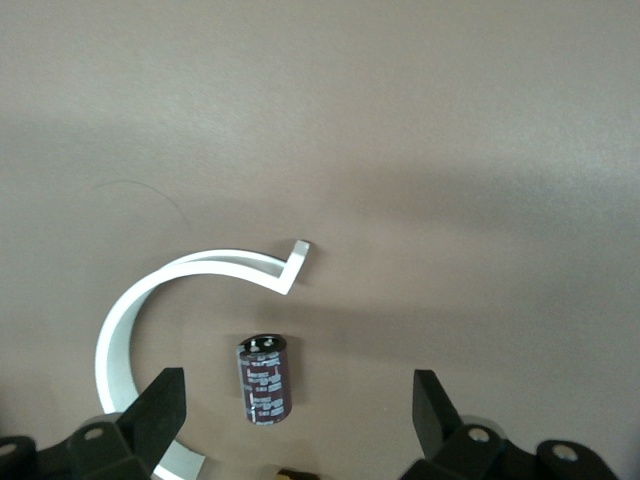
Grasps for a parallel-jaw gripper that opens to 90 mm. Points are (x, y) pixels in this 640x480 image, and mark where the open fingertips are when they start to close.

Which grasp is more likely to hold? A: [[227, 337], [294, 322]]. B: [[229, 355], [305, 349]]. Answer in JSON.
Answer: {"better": "B", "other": "slips"}

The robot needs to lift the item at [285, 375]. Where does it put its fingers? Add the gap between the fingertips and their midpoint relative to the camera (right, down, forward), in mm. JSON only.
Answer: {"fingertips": [[231, 371], [308, 371]], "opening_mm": 50, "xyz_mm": [-34, 81, 245]}

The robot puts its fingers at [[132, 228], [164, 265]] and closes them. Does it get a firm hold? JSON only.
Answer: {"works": false, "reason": "finger_hits_object"}

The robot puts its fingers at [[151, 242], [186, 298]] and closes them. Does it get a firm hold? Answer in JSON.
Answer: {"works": true}

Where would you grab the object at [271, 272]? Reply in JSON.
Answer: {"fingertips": [[147, 253], [180, 293]]}

